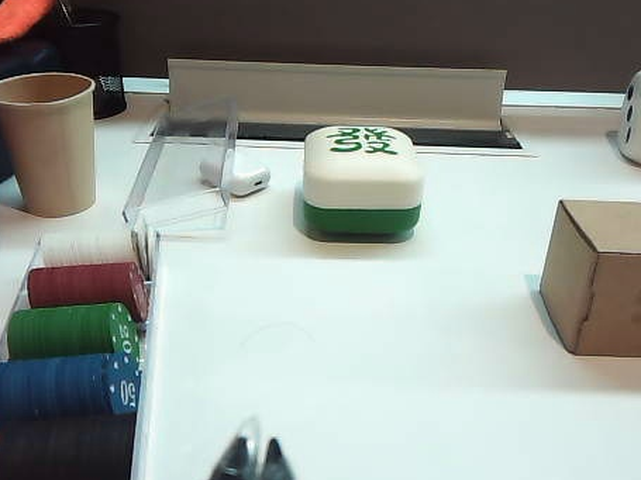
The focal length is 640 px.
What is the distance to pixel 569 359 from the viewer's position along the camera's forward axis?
36.5 cm

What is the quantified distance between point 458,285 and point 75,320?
0.238 metres

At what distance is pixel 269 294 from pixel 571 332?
0.590 ft

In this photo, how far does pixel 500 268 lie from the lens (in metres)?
0.445

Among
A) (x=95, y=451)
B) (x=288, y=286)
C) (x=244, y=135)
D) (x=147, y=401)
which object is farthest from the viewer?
(x=244, y=135)

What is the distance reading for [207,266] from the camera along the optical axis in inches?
17.11

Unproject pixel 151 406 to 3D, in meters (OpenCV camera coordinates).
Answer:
(-0.084, 0.083, 0.323)

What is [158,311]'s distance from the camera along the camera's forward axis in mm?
390

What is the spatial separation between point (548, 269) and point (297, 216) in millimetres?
192

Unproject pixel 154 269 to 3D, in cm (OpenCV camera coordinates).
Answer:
(-10.2, 1.8, 39.2)

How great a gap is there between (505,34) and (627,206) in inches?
15.31

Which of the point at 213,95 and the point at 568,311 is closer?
the point at 568,311

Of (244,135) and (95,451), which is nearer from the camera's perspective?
(95,451)

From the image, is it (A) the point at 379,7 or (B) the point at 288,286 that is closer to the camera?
(B) the point at 288,286

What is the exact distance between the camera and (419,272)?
1.437 feet

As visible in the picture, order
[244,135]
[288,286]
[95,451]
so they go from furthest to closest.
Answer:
[244,135] > [288,286] > [95,451]

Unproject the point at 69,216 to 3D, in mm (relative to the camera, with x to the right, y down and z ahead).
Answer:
(-192, -19, 490)

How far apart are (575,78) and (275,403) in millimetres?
584

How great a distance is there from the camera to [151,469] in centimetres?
29.1

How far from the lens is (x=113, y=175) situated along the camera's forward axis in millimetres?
557

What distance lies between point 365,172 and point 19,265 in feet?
0.794

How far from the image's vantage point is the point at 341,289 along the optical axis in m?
0.416

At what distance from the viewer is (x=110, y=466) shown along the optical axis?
0.250 m
